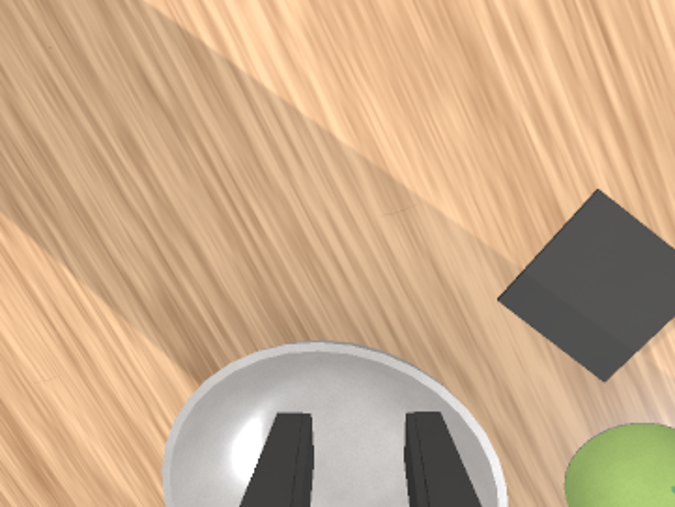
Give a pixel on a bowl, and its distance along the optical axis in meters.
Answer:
(350, 478), 0.209 meters

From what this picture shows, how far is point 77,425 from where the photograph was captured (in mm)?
228

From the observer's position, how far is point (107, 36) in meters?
0.19

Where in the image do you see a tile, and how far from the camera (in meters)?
[603, 287], 0.180 meters

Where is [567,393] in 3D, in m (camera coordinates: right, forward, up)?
(0.086, 0.192, -0.053)

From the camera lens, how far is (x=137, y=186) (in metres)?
0.20

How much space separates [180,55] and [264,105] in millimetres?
34

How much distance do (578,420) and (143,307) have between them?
0.574ft

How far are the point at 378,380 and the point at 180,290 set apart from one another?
0.278 ft

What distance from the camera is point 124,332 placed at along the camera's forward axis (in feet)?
0.70

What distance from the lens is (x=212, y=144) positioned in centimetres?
19.1

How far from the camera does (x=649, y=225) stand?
6.90 inches

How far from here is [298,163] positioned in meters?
0.19

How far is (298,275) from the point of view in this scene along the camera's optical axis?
0.648 ft

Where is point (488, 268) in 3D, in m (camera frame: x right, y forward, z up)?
(0.054, 0.186, -0.006)

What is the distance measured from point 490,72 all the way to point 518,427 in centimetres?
13.0
